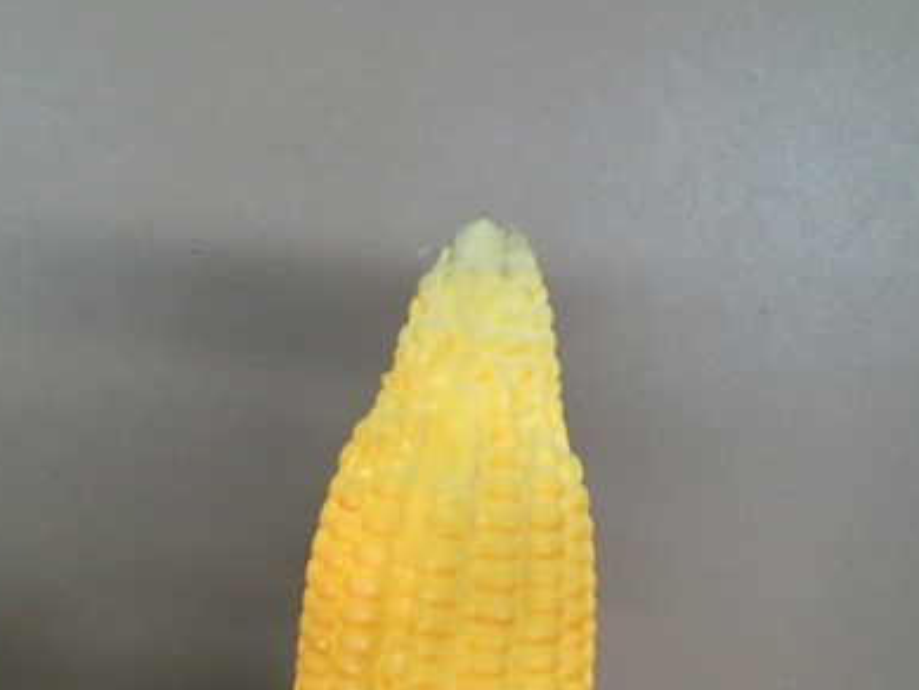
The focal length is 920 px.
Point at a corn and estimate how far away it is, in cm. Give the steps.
Pixel: (442, 681)
Edges: (304, 607), (593, 634)
Apparent span = √((593 - 304)² + (634 - 607)²) = 290 px
Physical span ≈ 3.9 cm
Depth = focal length · physical span / apparent span = 920 · 3.9 / 290 = 12.4 cm
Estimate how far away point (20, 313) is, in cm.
32.6
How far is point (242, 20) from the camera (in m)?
0.297
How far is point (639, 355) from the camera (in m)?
0.305
